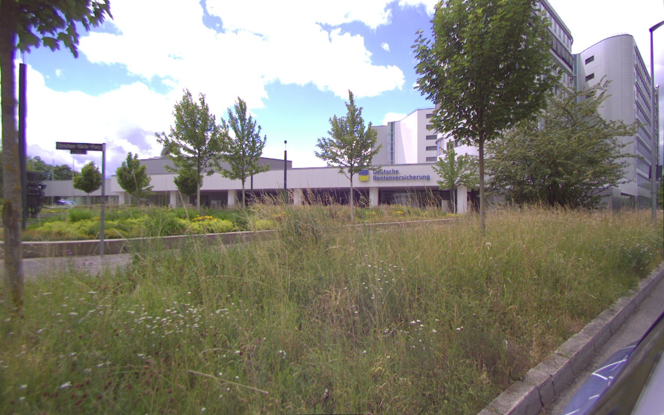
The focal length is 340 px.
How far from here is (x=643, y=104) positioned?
6591 cm

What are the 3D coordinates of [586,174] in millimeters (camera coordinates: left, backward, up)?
(-9752, -12921, 1039)

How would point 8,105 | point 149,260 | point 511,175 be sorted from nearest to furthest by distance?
point 8,105
point 149,260
point 511,175

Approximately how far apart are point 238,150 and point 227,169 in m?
1.46

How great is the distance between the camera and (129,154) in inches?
1258

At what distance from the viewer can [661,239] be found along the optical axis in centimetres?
991

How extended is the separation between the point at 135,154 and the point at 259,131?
18.8 meters

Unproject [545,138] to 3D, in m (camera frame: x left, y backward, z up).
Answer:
(-8.76, -13.83, 2.54)

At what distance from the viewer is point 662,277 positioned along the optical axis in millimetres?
6834

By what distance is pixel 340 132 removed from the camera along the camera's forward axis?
1822 centimetres

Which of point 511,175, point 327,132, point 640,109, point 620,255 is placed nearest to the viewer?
point 620,255

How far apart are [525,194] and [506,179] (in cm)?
241

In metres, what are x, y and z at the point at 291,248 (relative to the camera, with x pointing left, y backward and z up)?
(0.52, -4.98, -0.62)

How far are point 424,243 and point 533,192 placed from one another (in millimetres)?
15638

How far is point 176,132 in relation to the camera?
16.3 metres

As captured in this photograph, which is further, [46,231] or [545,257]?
[46,231]

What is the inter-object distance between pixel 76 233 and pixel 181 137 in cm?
771

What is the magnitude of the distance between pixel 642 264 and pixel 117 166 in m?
36.3

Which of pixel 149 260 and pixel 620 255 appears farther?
pixel 620 255

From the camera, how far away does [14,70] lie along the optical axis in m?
2.75

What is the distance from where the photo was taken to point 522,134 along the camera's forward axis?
1638cm

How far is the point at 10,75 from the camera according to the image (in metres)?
2.72
